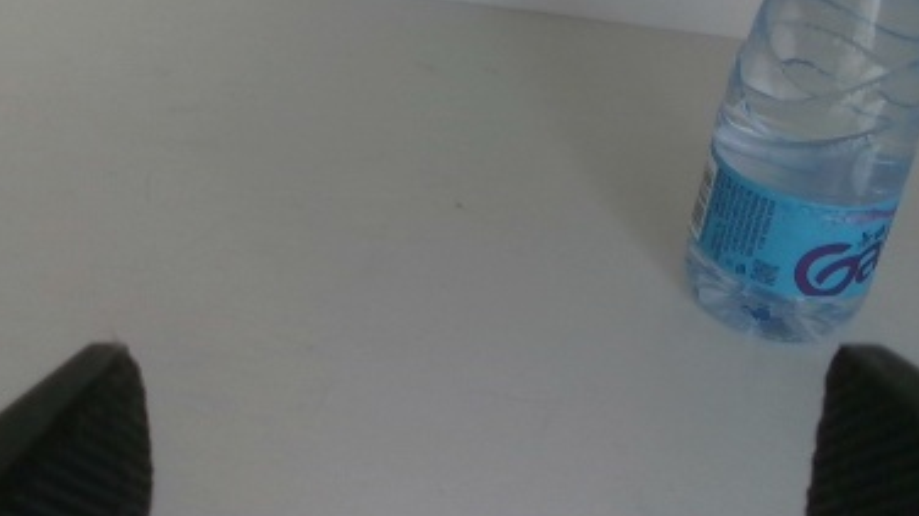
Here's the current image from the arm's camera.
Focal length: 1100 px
Laterally, the bottle @ (x=829, y=77) lies away from the gripper tips by 12 centimeters right.
For the fingertips to be even with the bottle @ (x=829, y=77), the arm must advance 23 centimeters.
